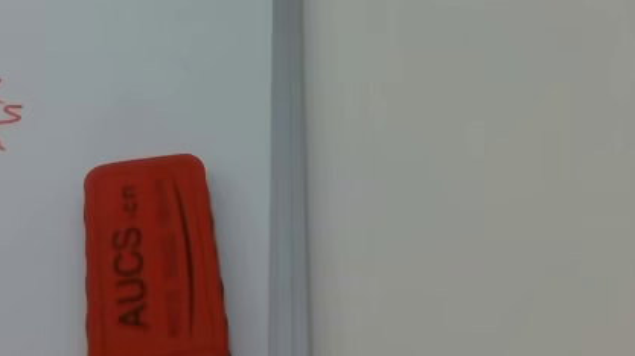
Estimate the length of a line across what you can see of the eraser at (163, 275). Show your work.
True size: about 5.4 cm
Edges: (86, 285), (220, 269)
Apparent size = sqrt((220 - 86)^2 + (285 - 269)^2) = 135 px
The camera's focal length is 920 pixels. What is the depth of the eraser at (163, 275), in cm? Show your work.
Depth = focal length * true size / apparent size = 920 * 5.4 / 135 = 36.8 cm
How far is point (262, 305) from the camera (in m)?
0.397
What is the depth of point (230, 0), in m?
0.528
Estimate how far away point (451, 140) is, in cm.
46.5
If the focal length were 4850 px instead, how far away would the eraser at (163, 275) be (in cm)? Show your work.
Depth = focal length * true size / apparent size = 4850 * 5.4 / 135 = 194.0 cm
